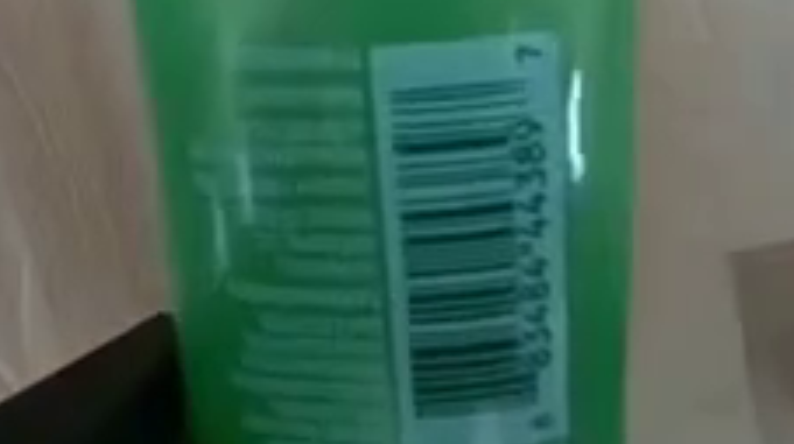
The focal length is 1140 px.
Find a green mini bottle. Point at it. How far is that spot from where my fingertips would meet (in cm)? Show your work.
Where the fingertips would meet: pixel (521, 367), depth ~ 10.9 cm
Green mini bottle: pixel (393, 309), depth ~ 8.2 cm
Ahead = object depth - fingertip depth = 8.2 - 10.9 = -2.7 cm
Right of the fingertips ~ -1.2 cm
Down from the fingertips ~ -0.9 cm
Total distance = sqrt(ahead**2 + right**2 + down**2) = sqrt((-2.7)**2 + (-1.2)**2 + (-0.9)**2) = 3.1 cm
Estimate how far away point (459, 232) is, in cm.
8.1
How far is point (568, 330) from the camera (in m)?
0.08
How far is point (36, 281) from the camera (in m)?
0.11
